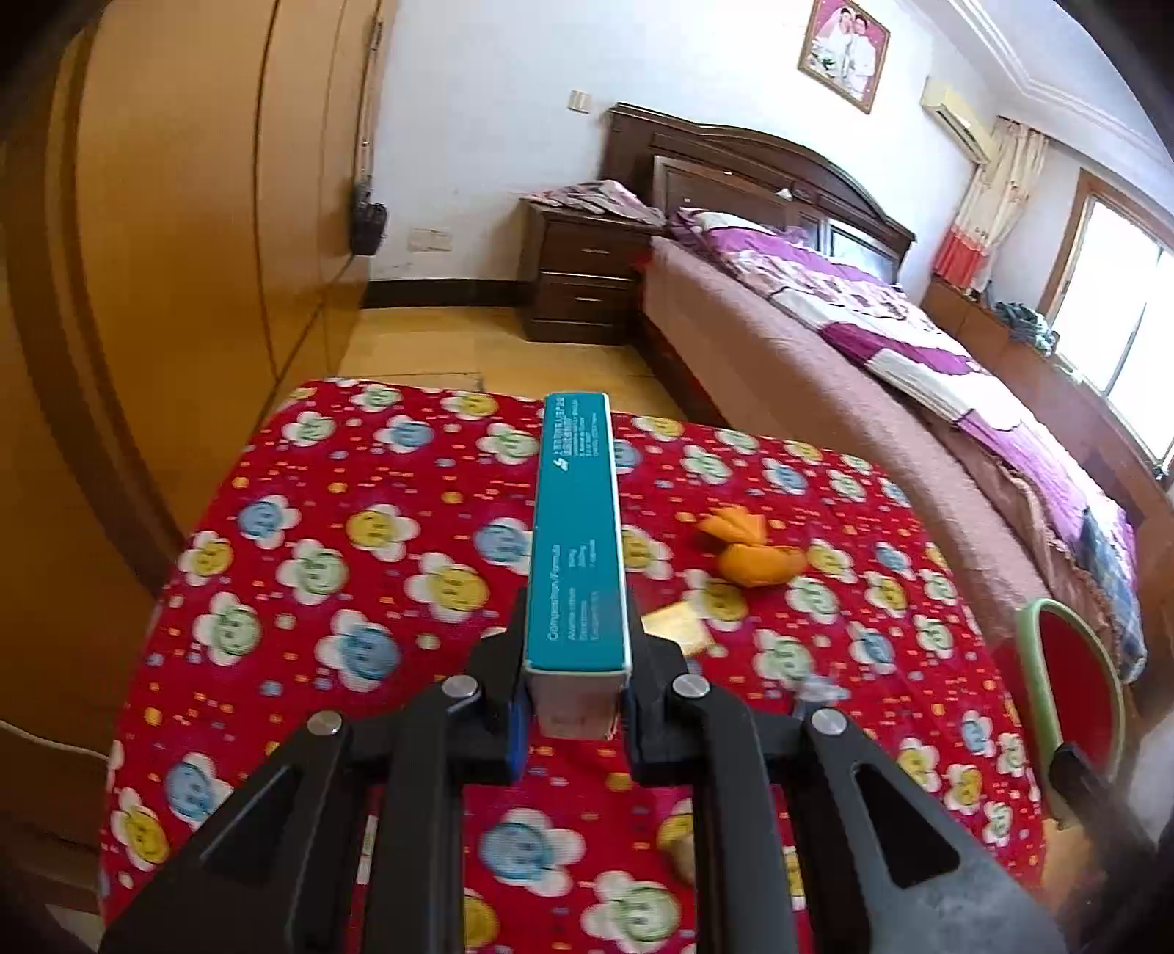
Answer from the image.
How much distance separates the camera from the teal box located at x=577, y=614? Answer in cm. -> 8.1
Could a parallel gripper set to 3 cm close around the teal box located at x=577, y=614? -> yes
